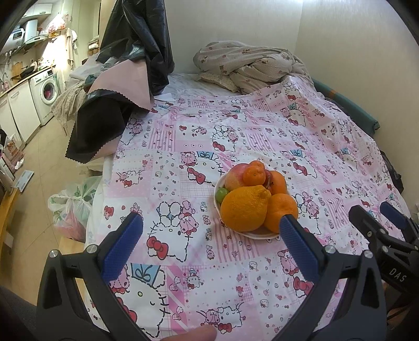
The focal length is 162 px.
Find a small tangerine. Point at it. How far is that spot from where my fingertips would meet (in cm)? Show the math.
Where the fingertips would meet: pixel (210, 210), depth ≈ 13.1 cm
Small tangerine: pixel (252, 175), depth ≈ 30.2 cm
Ahead = object depth − fingertip depth = 30.2 − 13.1 = 17.1 cm
Right of the fingertips ≈ 8.1 cm
Down from the fingertips ≈ -2.1 cm
Distance = √(ahead² + right² + down²) = √(17.1² + 8.1² + (-2.1)²) = 19.0 cm
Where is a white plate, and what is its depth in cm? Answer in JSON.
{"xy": [257, 235], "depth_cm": 29.1}
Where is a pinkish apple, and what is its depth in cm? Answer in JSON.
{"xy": [234, 176], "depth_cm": 34.1}
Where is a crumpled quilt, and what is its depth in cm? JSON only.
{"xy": [248, 65], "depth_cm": 86.7}
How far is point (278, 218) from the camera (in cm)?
27.3
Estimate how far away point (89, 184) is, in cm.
58.3
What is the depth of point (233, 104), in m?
0.807
